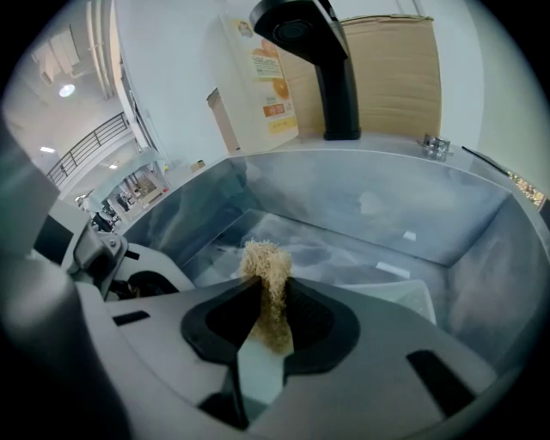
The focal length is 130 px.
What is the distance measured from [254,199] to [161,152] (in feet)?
6.052

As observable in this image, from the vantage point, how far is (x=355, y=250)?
171 millimetres

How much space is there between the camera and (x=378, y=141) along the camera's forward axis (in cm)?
11.9

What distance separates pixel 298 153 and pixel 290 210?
109 mm

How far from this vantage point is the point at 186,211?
20.9 centimetres

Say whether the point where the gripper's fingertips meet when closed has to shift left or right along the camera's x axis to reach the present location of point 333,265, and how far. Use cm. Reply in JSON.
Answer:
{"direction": "right", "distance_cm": 8.6}

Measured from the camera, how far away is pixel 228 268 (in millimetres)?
200

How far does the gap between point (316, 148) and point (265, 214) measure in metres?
0.184

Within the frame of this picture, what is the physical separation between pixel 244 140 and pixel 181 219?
0.574 feet

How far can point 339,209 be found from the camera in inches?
6.60

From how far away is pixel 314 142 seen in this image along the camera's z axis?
15.9 centimetres

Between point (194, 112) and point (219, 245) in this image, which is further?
point (194, 112)

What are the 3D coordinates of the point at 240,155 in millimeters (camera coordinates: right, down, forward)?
(-64, -108, 217)

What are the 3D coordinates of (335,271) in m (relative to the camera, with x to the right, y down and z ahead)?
(0.079, 0.074, 0.156)

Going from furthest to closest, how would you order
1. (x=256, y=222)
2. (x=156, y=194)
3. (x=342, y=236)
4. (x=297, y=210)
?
(x=156, y=194), (x=256, y=222), (x=297, y=210), (x=342, y=236)

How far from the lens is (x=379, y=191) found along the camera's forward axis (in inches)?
4.60

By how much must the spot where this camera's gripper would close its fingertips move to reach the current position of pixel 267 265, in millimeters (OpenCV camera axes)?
(0, -11, 1)

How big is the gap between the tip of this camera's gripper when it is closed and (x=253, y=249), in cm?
3.0

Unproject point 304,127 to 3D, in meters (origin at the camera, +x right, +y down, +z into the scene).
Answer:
(0.060, -0.183, 0.236)

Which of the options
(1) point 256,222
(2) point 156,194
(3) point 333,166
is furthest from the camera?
(2) point 156,194

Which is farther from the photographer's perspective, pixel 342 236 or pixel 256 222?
pixel 256 222

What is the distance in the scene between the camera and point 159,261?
0.098 m

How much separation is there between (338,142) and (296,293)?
6.56 inches

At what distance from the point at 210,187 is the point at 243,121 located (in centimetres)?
13.6

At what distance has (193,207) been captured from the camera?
21.8 centimetres

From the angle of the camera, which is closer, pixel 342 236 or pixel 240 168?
pixel 342 236

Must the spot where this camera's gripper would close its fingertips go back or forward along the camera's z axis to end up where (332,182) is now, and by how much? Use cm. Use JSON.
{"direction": "forward", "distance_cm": 4.2}
